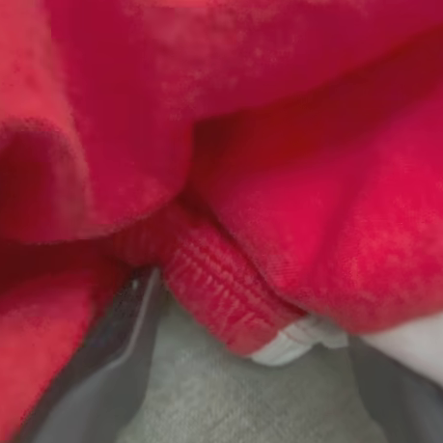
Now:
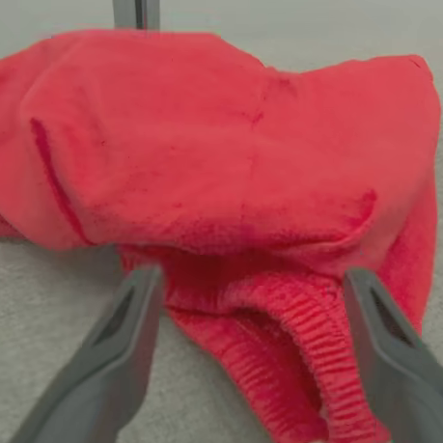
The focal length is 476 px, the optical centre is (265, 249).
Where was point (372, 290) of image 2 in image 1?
moved
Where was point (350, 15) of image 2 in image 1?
out of view
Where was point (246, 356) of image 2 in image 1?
moved
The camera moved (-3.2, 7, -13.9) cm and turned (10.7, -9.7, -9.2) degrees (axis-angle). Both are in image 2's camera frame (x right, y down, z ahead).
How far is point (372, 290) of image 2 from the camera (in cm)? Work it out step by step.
In image 1: it moved, so can't triangulate
Depth by eye ≈ 9.4 cm
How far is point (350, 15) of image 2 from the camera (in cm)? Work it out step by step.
In image 1: out of view, so can't triangulate
Depth by eye ≈ 77.5 cm
